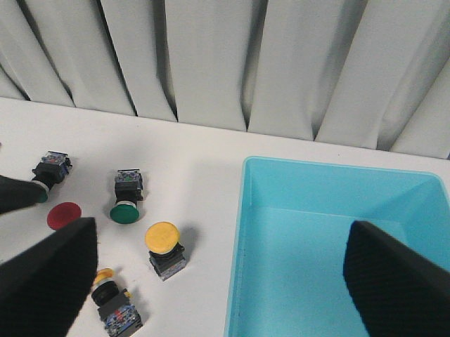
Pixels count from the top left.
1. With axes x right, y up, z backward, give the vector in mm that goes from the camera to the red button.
(-186, -62, -415)
